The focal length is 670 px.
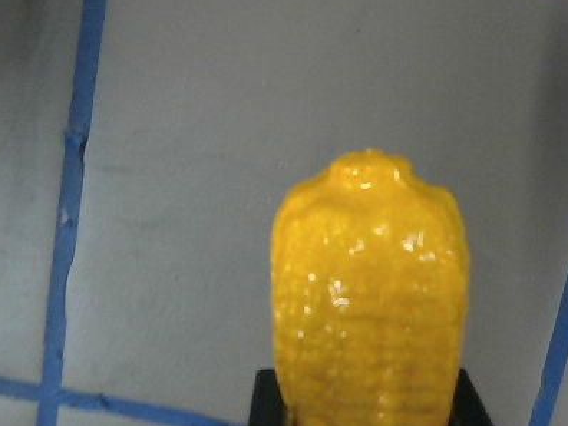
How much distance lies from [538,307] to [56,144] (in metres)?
0.233

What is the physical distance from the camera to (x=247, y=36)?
0.287 meters

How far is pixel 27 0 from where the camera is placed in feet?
0.952

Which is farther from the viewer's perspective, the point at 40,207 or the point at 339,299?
the point at 40,207

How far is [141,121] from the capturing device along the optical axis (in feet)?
0.983

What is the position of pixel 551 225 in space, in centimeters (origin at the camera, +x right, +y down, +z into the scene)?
(12.1, 0.6, 29.8)

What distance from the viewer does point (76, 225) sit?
1.030 feet

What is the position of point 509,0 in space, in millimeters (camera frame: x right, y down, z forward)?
(96, -90, 275)

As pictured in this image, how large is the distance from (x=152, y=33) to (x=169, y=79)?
2.1 centimetres

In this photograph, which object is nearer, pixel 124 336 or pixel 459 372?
pixel 459 372

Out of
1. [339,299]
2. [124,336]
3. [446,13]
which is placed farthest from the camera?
[124,336]

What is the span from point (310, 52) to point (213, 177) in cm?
7.1

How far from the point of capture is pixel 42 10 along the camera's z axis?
0.291 metres

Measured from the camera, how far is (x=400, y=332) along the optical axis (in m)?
0.138

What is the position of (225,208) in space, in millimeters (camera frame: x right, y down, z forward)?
(-26, -2, 307)

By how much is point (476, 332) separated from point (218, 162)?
0.471ft

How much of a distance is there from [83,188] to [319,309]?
0.656ft

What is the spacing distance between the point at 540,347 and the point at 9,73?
0.273 metres

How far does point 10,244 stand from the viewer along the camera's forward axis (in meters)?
0.318

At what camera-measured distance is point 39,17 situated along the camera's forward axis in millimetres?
292

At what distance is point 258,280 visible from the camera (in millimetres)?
314

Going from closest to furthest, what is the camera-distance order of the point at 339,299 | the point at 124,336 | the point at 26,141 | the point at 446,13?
the point at 339,299 < the point at 446,13 < the point at 26,141 < the point at 124,336

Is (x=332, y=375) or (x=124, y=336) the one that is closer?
(x=332, y=375)
